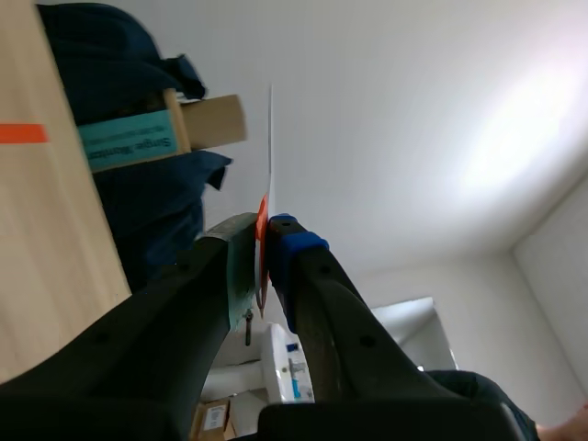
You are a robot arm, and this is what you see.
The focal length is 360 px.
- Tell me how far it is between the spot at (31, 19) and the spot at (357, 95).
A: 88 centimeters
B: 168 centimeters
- A: 88 centimeters
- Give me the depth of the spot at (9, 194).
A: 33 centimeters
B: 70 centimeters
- A: 33 centimeters
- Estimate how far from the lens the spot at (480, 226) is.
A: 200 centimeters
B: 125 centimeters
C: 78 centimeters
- A: 200 centimeters
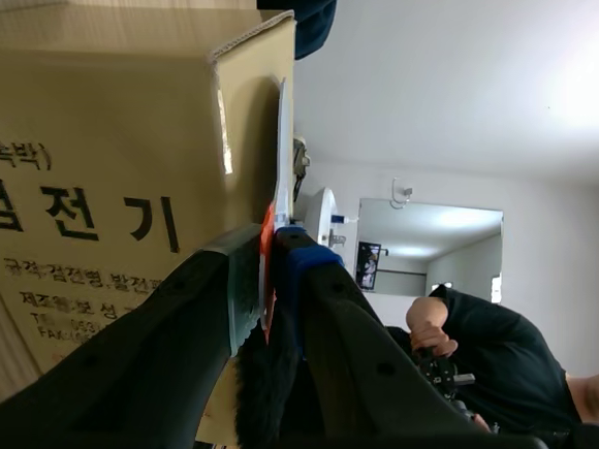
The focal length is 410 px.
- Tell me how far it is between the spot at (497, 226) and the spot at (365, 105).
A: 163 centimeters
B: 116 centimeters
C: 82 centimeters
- B: 116 centimeters
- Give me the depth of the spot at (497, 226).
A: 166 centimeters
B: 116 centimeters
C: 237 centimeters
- C: 237 centimeters
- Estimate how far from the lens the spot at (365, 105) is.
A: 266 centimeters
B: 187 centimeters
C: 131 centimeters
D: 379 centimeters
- B: 187 centimeters
